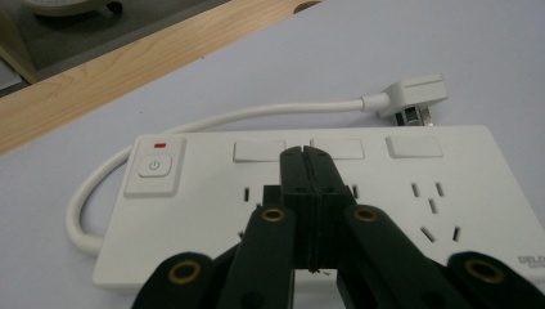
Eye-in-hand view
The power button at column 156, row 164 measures 1.8 cm across.
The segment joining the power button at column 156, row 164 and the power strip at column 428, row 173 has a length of 14.9 cm.
